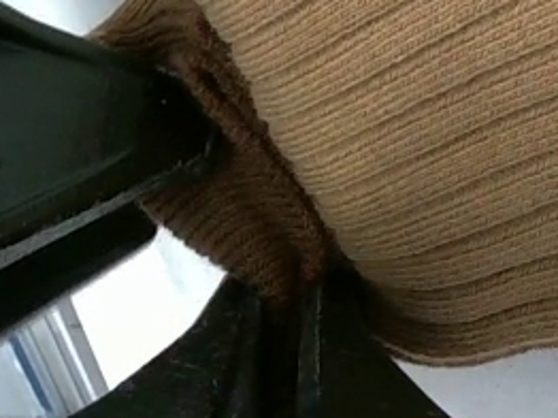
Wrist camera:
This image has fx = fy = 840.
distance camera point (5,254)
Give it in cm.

10.6

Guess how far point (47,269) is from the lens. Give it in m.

0.133

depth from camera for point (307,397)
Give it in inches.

3.4

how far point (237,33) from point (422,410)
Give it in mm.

54

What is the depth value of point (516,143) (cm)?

9.7

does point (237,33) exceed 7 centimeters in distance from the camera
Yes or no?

Yes.

